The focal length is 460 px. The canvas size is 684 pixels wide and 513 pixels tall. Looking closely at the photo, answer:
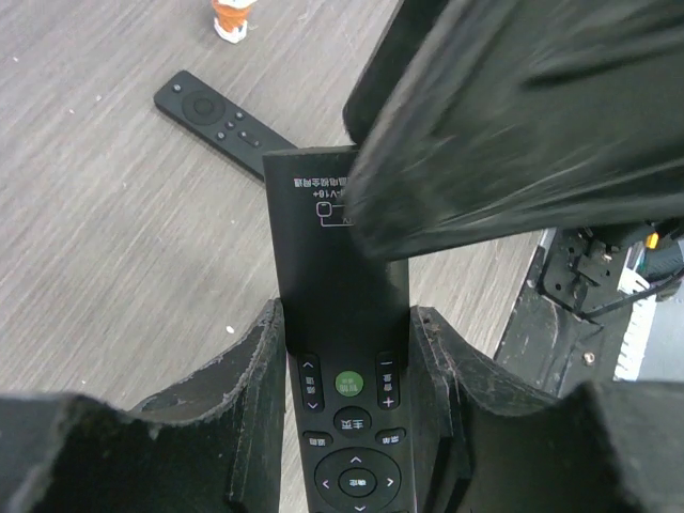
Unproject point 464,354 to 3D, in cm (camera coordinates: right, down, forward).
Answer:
(2.7, 2.1, 9.8)

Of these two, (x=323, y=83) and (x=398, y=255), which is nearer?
(x=398, y=255)

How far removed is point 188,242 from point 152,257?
1.06 inches

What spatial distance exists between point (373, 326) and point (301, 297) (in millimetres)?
23

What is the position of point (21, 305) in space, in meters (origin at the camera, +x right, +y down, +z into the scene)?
(-0.209, 0.032, 0.311)

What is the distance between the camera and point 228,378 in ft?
0.285

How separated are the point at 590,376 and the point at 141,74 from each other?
17.60 inches

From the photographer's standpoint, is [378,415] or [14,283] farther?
[14,283]

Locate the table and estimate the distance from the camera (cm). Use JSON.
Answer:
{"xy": [43, 235], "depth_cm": 32.6}

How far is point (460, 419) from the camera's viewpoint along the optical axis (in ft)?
0.238

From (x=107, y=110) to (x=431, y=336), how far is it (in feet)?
1.137

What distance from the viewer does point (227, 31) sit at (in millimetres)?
397

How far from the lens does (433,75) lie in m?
0.063

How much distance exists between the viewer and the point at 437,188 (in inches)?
2.69

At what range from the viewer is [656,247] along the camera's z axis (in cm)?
44.0

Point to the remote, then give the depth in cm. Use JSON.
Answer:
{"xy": [337, 288], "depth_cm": 13.4}

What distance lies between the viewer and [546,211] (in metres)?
0.069

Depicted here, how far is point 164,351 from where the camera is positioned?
32.1 centimetres

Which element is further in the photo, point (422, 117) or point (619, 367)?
point (619, 367)
